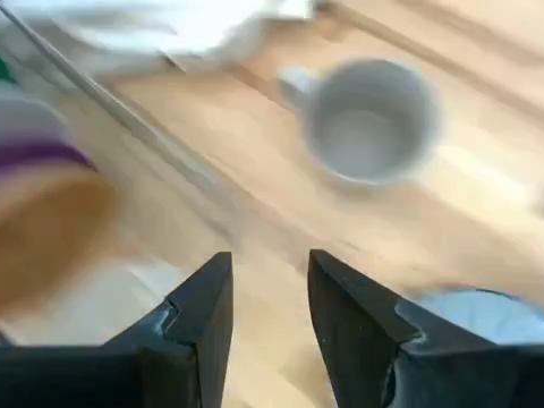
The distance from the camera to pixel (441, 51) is 38.7 cm.
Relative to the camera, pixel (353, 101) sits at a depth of 36.9 cm.
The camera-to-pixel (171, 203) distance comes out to 40.0 cm.
